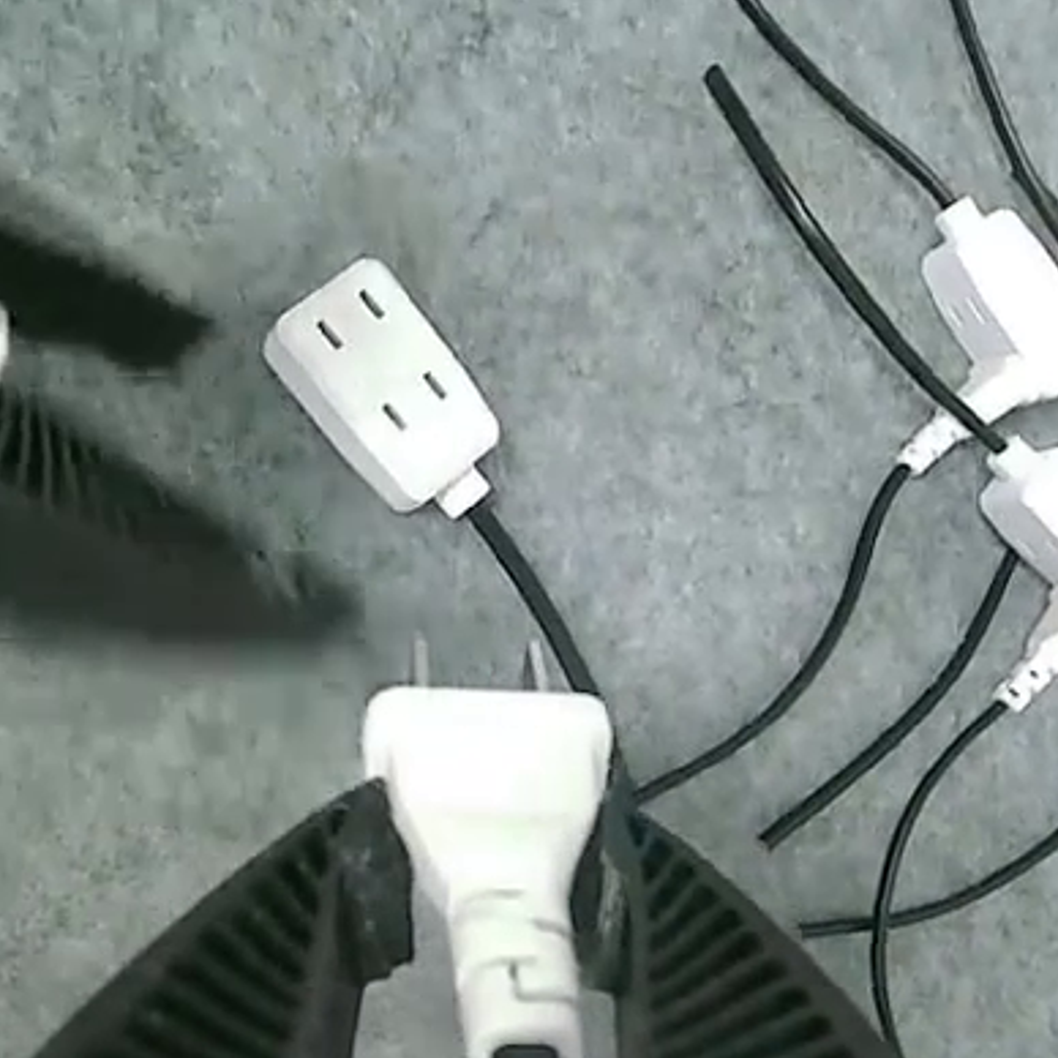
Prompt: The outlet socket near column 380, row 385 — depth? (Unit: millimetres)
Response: About 266 millimetres

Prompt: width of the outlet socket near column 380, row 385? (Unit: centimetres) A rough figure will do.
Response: About 3 centimetres

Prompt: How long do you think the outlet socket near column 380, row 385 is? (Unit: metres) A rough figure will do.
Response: About 0.05 metres

